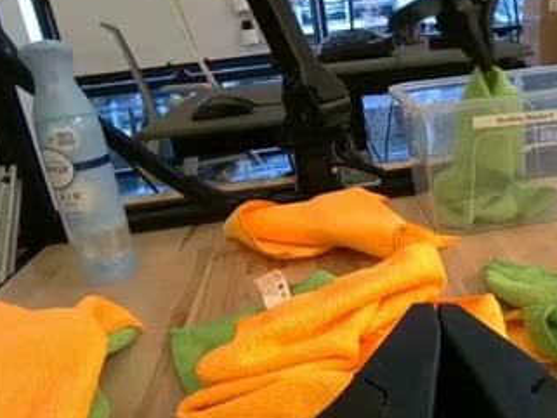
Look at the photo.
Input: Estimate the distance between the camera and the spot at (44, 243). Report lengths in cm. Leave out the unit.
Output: 79.0
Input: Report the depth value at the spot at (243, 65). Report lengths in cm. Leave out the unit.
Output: 341.0
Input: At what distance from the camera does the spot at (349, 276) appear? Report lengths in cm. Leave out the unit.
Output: 39.5
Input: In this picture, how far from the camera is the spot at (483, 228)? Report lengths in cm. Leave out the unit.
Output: 59.8
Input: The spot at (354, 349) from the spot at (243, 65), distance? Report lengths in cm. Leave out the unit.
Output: 321.9
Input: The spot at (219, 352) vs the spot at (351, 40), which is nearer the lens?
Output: spot at (219, 352)
